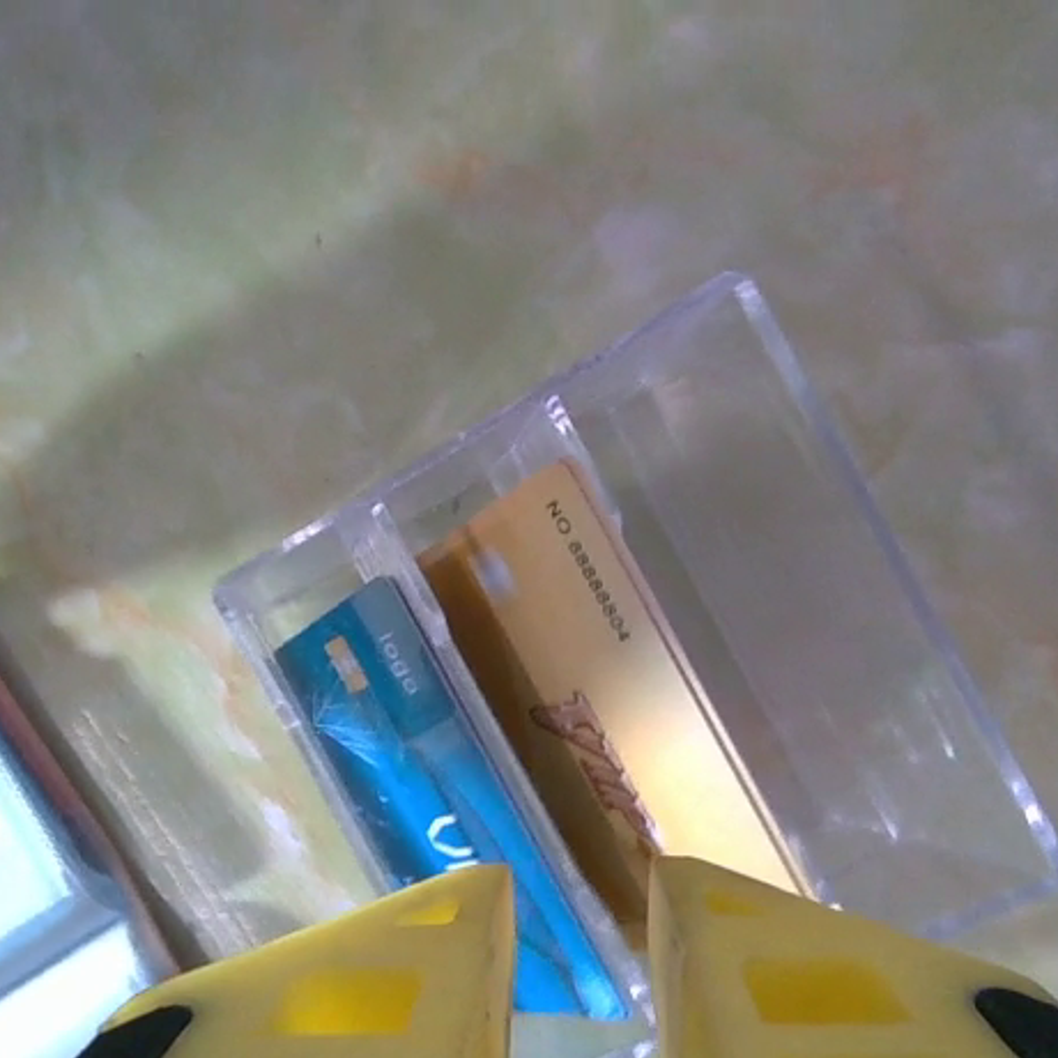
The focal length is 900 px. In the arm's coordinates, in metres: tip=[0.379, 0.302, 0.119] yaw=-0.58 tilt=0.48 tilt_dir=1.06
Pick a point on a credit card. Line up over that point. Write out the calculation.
Credit card: pixel (424, 787)
Spot straight below the gripper: (593, 778)
Offset right in the image ≈ -0.031 m
Offset up in the image ≈ -0.004 m
Image right, in the arm's axes = (cos(yaw), sin(yaw)) = (cos(-0.58), sin(-0.58)) = (0.836, -0.548)
Image up, in the arm's axes = (-sin(yaw), cos(yaw)) = (0.548, 0.836)
Move = offset right * image right + offset up * image up = -0.031 * (0.836, -0.548) + (-0.004) * (0.548, 0.836) = (-0.028, 0.014) m
Goal = tip + move = (0.379, 0.302) + (-0.028, 0.014) = (0.351, 0.316) m
Distance to move = sqrt((-0.028)^2 + 0.014^2) = 0.031 m
Lined up already (within 0.02 m)? 0.031 >= 0.02, so no
